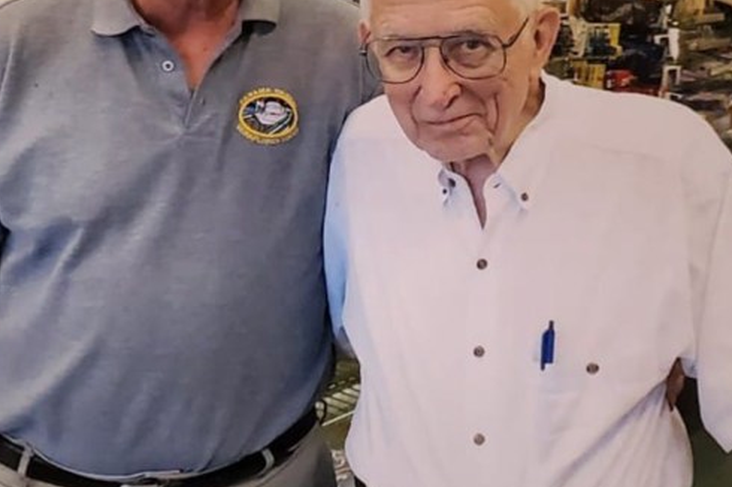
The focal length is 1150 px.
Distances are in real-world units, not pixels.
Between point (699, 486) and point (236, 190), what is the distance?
3.14m

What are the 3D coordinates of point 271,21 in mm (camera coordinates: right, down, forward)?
(-152, -356, 1819)

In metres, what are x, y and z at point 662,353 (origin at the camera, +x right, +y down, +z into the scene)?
(0.39, 0.14, 1.52)

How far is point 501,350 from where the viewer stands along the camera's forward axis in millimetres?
1531

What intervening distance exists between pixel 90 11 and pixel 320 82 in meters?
0.38

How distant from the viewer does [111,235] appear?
5.67 feet

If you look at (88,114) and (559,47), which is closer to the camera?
(88,114)

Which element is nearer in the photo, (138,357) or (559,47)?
(138,357)

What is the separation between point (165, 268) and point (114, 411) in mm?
230

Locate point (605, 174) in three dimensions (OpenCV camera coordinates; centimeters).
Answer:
(33, -9, 155)

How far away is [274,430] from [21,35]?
732mm

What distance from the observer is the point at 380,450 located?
1.65m

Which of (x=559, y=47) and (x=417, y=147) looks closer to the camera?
(x=417, y=147)

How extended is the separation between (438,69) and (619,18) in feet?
14.4

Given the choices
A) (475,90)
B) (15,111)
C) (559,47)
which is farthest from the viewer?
(559,47)

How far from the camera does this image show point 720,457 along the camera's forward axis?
4.60 m

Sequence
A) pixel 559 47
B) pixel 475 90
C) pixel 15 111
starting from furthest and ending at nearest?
pixel 559 47
pixel 15 111
pixel 475 90

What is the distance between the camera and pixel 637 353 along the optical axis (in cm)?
152

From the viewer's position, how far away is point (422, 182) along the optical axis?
1.63 meters

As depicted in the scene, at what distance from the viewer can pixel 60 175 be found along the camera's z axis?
1729mm

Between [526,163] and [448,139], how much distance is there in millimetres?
119

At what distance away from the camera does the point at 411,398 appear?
62.7 inches

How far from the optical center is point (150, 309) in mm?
1717
